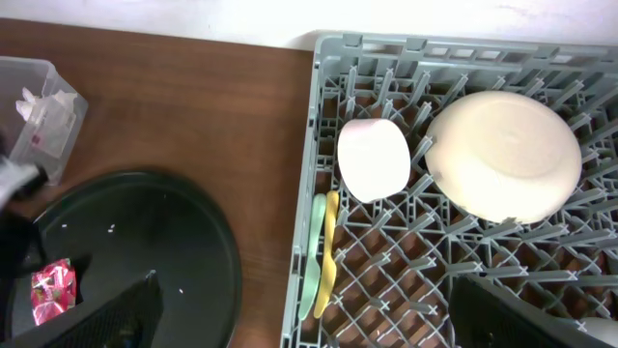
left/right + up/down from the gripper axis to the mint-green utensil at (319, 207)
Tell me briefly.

Go 1.6 cm to the right and 16.4 cm down.

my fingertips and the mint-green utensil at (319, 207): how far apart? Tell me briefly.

36.3 cm away.

